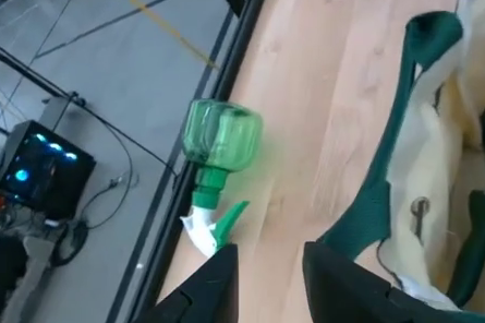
Between the bag near <483, 52> and the green spray bottle near <223, 126>, the end effector is closest to the bag.
